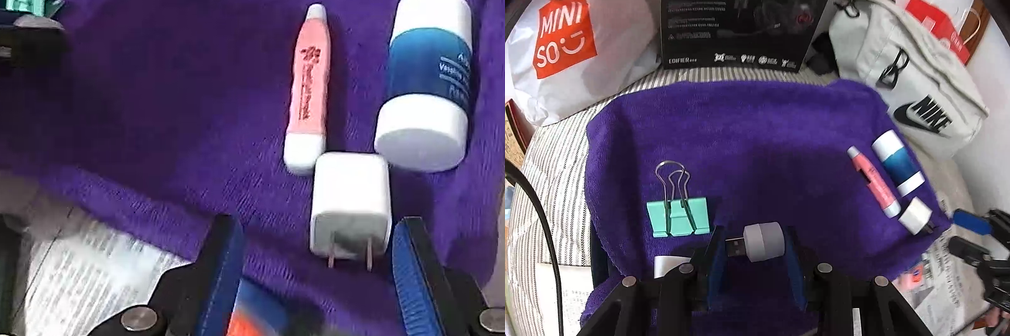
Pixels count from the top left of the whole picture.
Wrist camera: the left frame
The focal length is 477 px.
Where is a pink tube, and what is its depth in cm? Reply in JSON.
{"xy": [308, 86], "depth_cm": 20.6}
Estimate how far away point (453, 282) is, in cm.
8.9
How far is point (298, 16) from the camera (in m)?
0.244
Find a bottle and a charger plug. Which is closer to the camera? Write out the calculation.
Bottle: pixel (428, 77), depth ≈ 17.8 cm
Charger plug: pixel (352, 196), depth ≈ 15.7 cm
Compare the depths: 15.7 < 17.8
Closer: charger plug
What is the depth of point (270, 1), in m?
0.251
